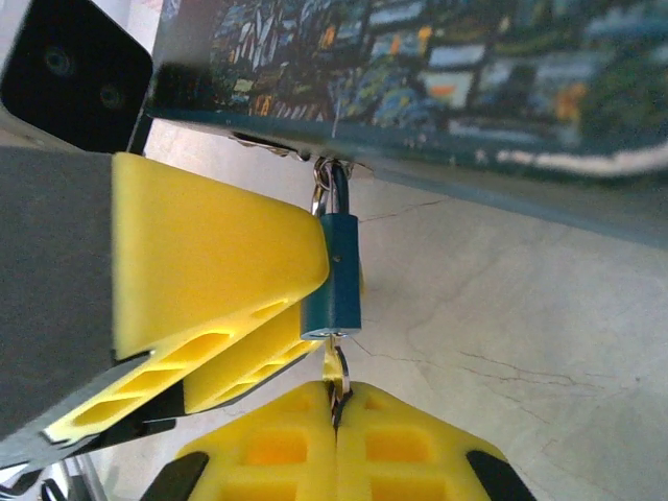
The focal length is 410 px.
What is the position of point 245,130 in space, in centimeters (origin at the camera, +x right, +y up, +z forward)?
(-1.7, 2.5, 8.5)

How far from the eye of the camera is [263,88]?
0.080 metres

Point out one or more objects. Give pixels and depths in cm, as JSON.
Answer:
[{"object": "padlock", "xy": [336, 272], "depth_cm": 8.5}, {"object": "key", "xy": [334, 367], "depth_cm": 8.9}, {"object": "tin", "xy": [437, 73], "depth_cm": 4.7}]

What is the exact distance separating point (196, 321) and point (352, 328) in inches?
1.32

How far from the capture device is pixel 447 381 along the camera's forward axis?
0.406 feet

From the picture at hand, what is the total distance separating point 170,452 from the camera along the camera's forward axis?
0.882ft

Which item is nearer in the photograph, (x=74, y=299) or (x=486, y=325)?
(x=74, y=299)

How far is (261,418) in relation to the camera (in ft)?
0.245

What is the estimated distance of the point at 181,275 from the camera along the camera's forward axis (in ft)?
0.212

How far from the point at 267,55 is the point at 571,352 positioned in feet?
0.318

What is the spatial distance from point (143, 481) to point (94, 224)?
0.310 m

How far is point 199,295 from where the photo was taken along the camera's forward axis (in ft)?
0.215

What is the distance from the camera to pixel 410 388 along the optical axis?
13.4 cm

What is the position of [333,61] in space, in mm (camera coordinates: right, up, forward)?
(1, 29, 63)

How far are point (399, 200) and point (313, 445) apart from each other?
100mm

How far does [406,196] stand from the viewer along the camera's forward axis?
146mm

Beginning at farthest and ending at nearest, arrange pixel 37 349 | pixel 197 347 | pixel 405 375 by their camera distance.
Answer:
pixel 405 375 → pixel 197 347 → pixel 37 349

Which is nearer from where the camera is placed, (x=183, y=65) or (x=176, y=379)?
(x=176, y=379)
